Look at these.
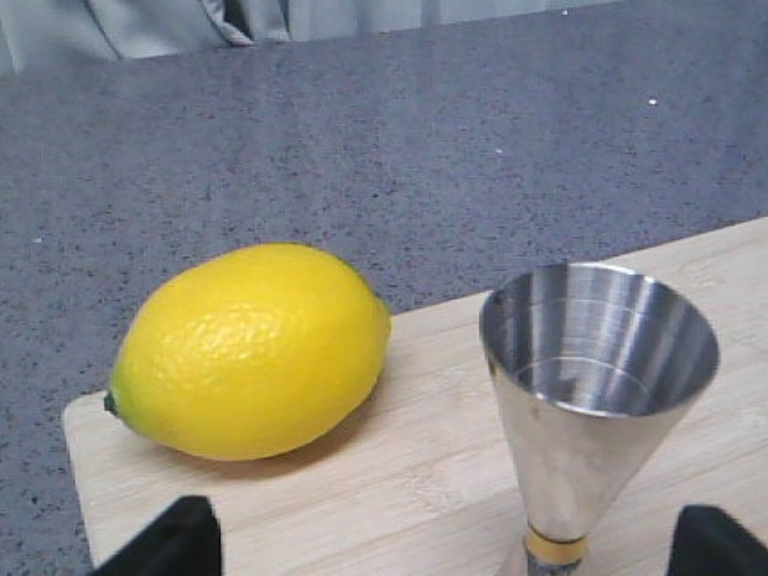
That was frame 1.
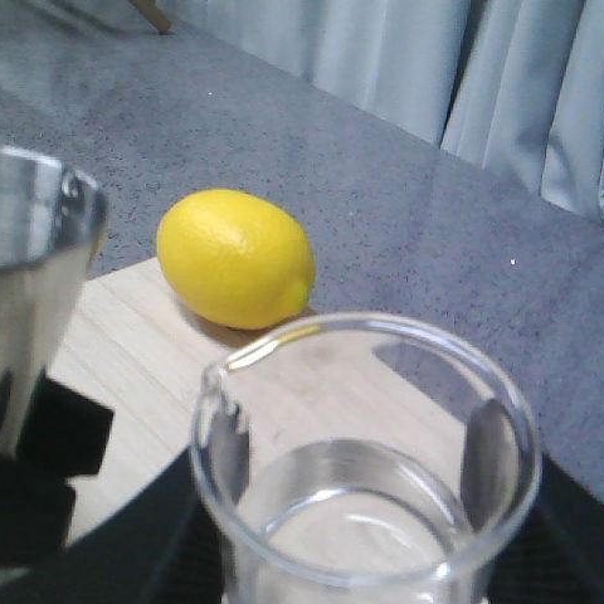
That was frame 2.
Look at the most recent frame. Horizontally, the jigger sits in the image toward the left.
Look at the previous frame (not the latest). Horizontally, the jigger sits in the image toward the right.
